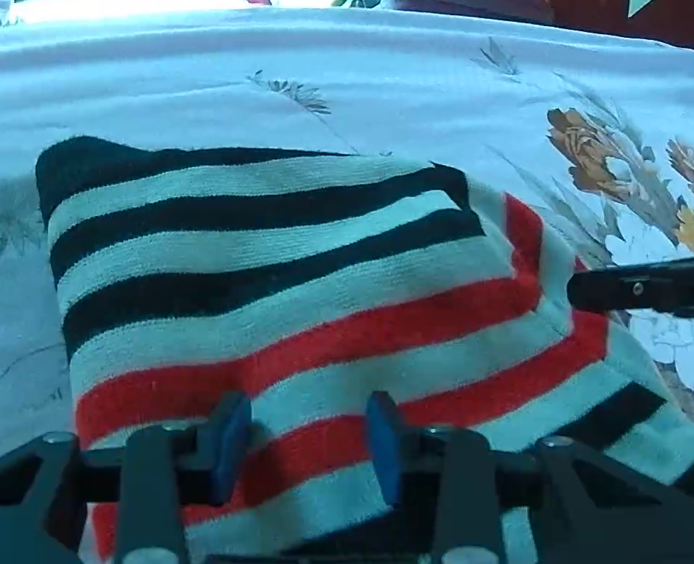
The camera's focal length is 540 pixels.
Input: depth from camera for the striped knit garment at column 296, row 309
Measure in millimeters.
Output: 189 millimeters.
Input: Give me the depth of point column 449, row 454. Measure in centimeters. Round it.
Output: 9 centimeters.
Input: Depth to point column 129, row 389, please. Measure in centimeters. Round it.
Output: 15 centimeters.
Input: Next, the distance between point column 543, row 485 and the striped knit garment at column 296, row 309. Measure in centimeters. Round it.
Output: 12 centimeters.
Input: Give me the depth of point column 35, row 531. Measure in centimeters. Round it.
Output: 6 centimeters.
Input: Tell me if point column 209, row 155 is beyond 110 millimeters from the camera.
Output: Yep.
